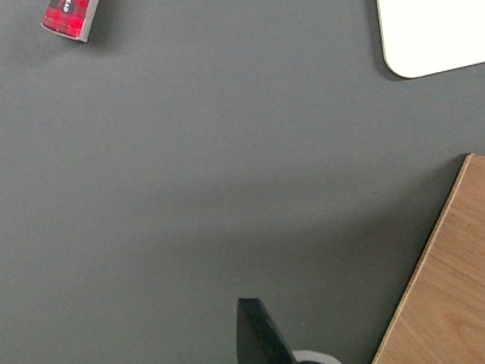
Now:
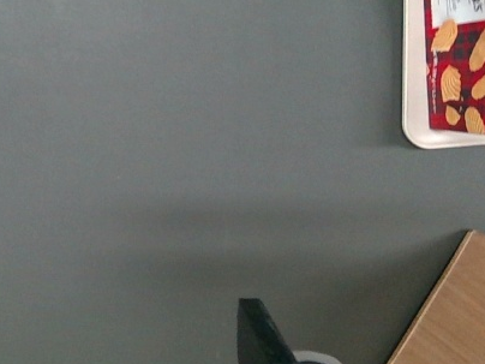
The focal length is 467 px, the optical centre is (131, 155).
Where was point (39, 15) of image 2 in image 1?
[9, 4]
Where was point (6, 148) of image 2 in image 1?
out of view
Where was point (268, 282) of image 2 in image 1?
[273, 233]
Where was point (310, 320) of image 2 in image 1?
[320, 264]
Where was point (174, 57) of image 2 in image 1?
[147, 24]
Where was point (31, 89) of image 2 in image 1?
[14, 78]
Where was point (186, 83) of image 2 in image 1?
[163, 49]
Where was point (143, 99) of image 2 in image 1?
[123, 70]
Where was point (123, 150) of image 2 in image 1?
[111, 124]
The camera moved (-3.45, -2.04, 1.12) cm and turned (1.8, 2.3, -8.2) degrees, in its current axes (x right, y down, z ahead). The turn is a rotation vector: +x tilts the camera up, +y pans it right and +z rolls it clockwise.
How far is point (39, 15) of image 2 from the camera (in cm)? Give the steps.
Same point in image 1: (9, 4)
Lens distortion: small
With the camera's turn undone = (9, 4) rotated by (-1.8, -2.3, 8.2) degrees = (12, 1)
Parallax in x = 12 - 39 = -27 px
Pixels from centre = 12 - 131 = -119 px
Depth = (focal length * move right - pixels from centre * move ahead) / parallax = (467 * (-3.45) - (-119) * 1.12) / (-27) = (-1611.15 - (-133.28)) / (-27) = -1477.87 / (-27) = 54.7 cm
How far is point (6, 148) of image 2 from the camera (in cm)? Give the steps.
Same point in image 1: out of view, so can't triangulate
Estimated depth ~ 58.1 cm
